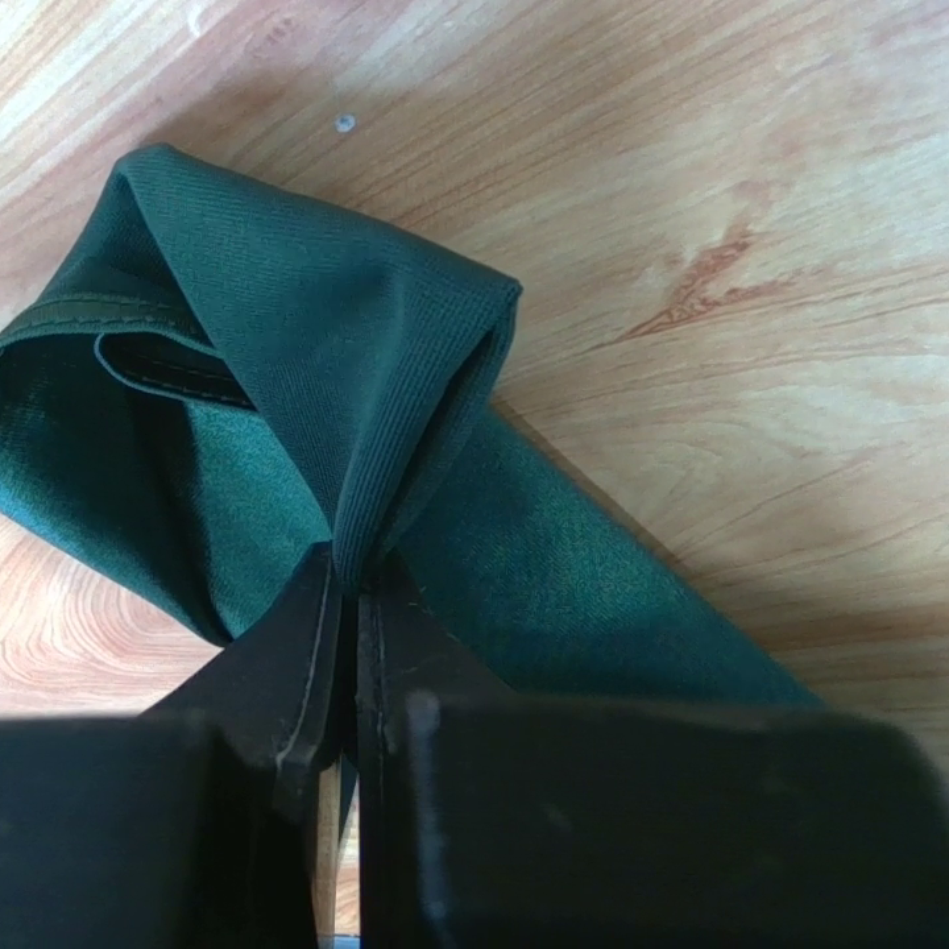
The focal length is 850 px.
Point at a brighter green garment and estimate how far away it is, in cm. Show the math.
Pixel: (218, 413)
Endpoints: (23, 314), (719, 614)
Size in pixels = √((719 − 23)² + (614 − 314)²) = 758 px
Real size ≈ 14.1 cm
Distance = focal length × real size / size in pixels = 850 × 14.1 / 758 = 15.8 cm
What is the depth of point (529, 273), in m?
0.136
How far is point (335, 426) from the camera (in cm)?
13.5
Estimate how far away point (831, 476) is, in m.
0.140
